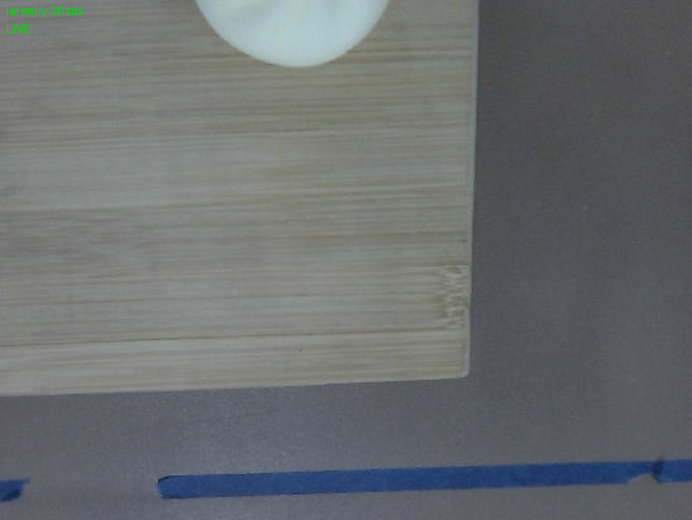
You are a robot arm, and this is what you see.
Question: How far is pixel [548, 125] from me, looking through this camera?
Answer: around 203mm

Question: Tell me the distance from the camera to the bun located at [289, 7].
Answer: around 156mm

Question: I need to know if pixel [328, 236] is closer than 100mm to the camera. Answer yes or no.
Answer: no

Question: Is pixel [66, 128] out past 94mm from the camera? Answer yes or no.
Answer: yes

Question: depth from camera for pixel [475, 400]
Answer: around 226mm

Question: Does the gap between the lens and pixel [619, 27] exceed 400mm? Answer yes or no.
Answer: no

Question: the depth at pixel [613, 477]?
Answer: around 235mm

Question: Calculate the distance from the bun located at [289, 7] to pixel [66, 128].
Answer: around 79mm

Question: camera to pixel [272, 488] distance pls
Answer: around 231mm

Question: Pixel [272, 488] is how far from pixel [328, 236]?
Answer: around 108mm

